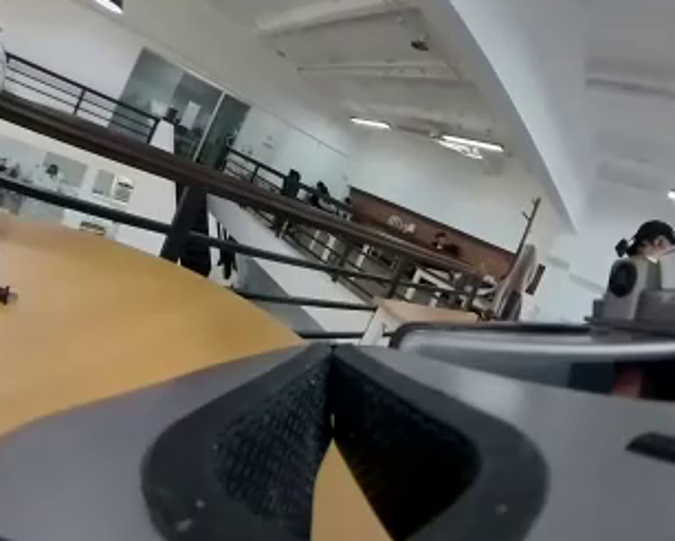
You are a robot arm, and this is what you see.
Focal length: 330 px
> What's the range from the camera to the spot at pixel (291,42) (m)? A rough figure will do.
~4.8 m
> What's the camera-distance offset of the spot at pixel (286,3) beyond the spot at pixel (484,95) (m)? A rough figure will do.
~1.8 m
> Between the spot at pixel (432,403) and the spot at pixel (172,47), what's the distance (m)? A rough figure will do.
~6.2 m
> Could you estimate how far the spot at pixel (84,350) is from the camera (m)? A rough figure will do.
~0.4 m
